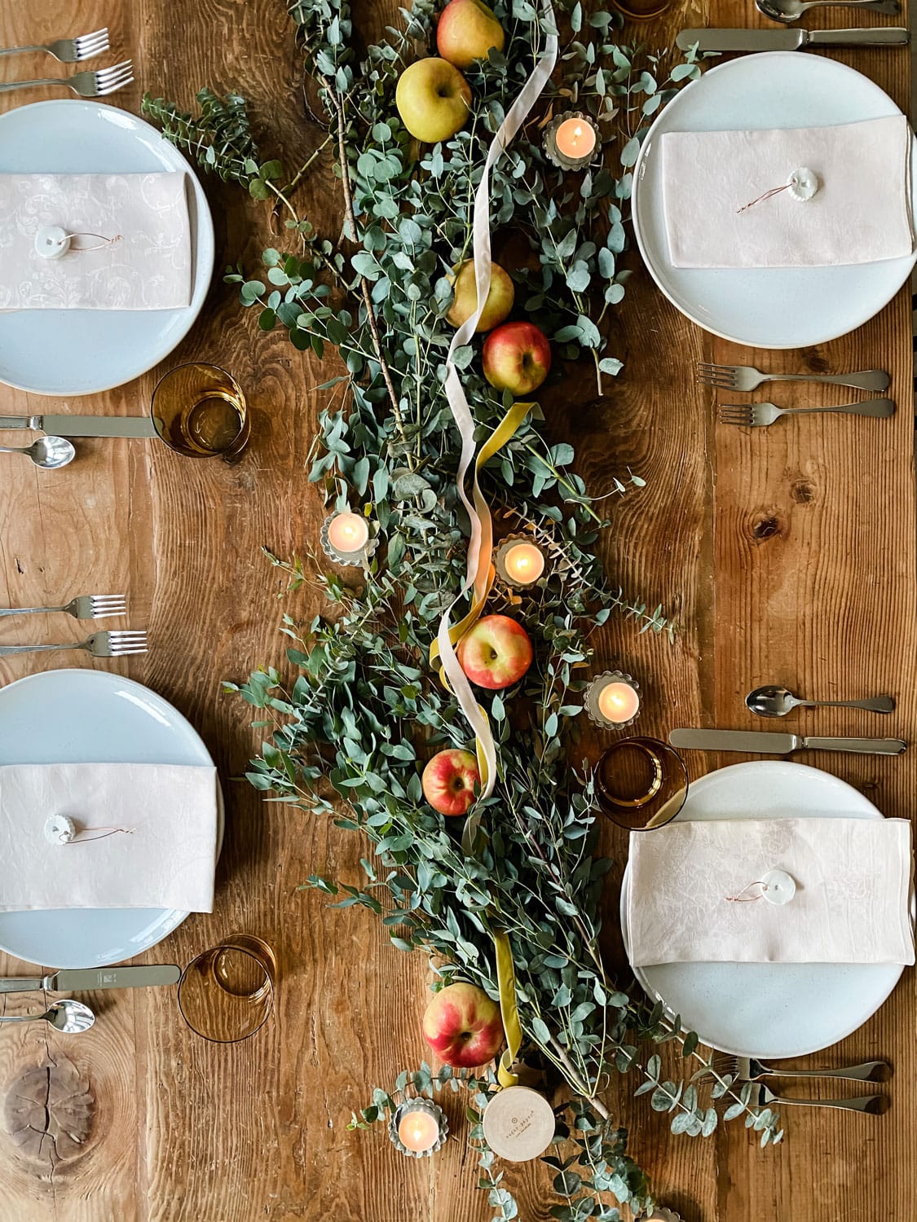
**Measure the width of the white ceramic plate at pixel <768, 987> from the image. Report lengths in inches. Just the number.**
10.3

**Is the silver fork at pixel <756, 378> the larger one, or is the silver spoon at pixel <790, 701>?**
silver fork

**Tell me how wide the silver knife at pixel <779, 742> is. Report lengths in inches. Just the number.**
0.7

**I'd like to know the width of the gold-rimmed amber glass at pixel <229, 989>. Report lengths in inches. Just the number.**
3.3

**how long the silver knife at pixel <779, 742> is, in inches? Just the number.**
8.3

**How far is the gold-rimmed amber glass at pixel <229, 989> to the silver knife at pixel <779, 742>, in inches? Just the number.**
21.1

